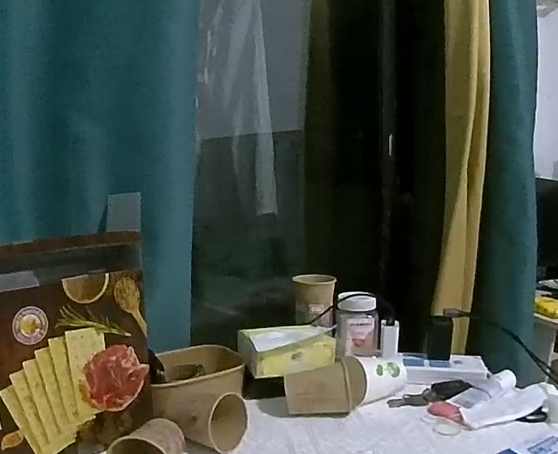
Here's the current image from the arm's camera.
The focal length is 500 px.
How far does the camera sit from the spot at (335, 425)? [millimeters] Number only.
616
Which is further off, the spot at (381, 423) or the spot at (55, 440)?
spot at (381, 423)
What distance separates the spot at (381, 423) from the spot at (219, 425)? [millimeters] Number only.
215
